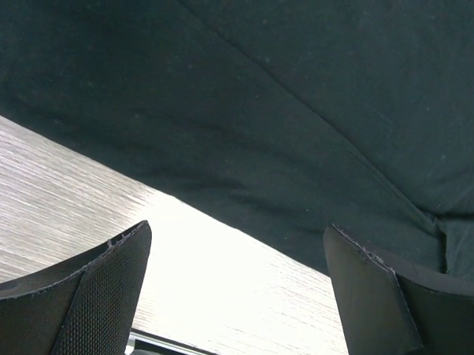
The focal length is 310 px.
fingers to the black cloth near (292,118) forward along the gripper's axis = 0.134 m
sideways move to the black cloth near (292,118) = 0.043 m right
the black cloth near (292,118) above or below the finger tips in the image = above
